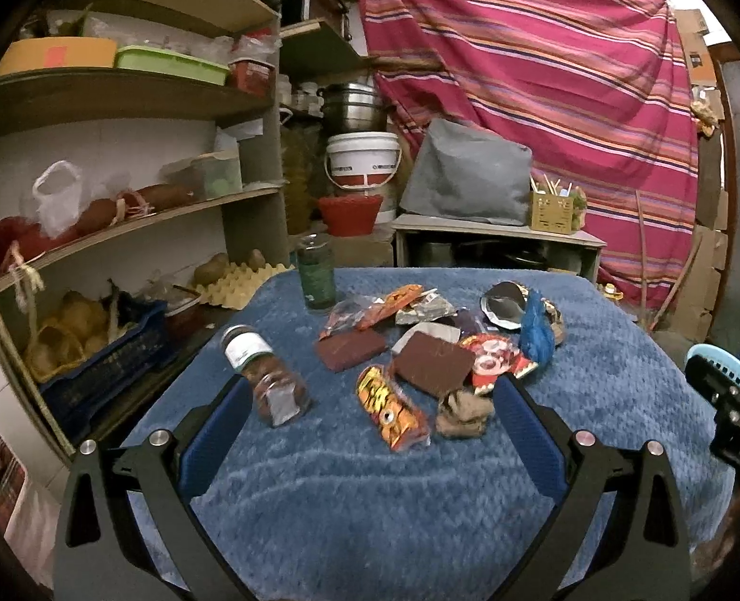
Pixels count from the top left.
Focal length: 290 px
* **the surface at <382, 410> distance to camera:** 258mm.
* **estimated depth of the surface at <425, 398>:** 295mm.
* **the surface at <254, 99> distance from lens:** 648mm.
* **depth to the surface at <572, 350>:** 337mm.
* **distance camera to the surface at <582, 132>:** 900mm.
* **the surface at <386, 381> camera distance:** 282mm.
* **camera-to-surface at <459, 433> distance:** 233mm.
